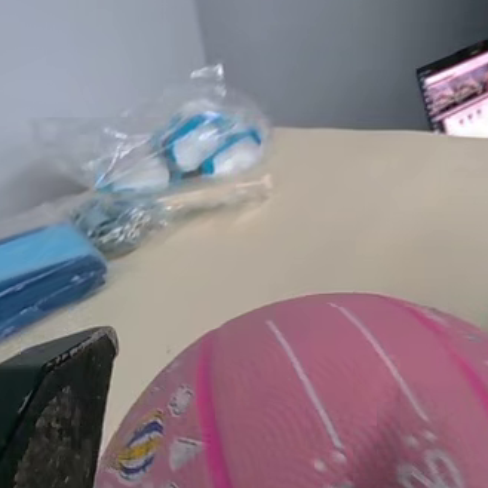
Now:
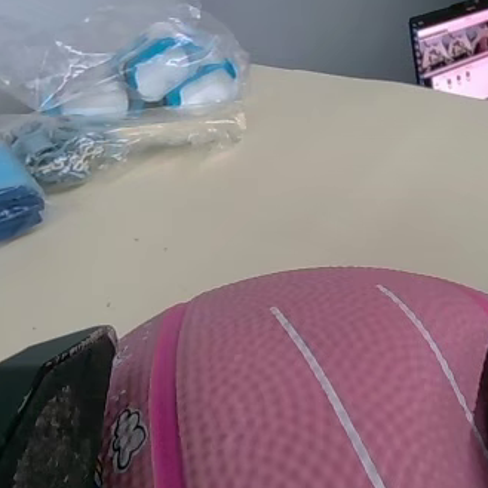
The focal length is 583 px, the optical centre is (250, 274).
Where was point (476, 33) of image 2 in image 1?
[482, 74]
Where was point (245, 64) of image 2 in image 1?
[268, 129]
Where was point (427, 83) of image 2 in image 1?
[440, 126]
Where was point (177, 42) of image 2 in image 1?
[207, 118]
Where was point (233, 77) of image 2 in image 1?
[258, 143]
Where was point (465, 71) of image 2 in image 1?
[475, 110]
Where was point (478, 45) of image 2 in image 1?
[485, 84]
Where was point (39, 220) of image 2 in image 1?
[103, 282]
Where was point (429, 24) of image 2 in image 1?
[436, 71]
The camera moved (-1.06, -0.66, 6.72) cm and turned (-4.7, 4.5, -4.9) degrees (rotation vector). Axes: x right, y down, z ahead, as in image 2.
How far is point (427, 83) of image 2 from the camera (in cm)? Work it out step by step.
Same point in image 1: (440, 126)
Lens distortion: small
Without the rotation = (440, 126) rotated by (4.7, -4.5, 4.9) degrees = (408, 93)
Shift in x = 408 - 427 = -19 px
Pixels from centre = 408 - 250 = 158 px
Depth = (focal length * move right - pixels from centre * move ahead) / shift = (583 * (-1.06) - 158 * 6.72) / (-19) = (-617.98 - 1061.76) / (-19) = -1679.74 / (-19) = 88.4 cm
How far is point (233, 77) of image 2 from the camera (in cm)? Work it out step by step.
Same point in image 1: (258, 143)
Lens distortion: small
Without the rotation = (258, 143) rotated by (4.7, -4.5, 4.9) degrees = (225, 91)
Shift in y = 91 - 77 = 14 px
Pixels from centre = 91 - 274 = -183 px
Depth = (focal length * move down - pixels from centre * move ahead) / shift = (583 * (-0.66) - (-183) * 6.72) / 14 = (-384.78 - (-1229.76)) / 14 = 844.98 / 14 = 60.4 cm
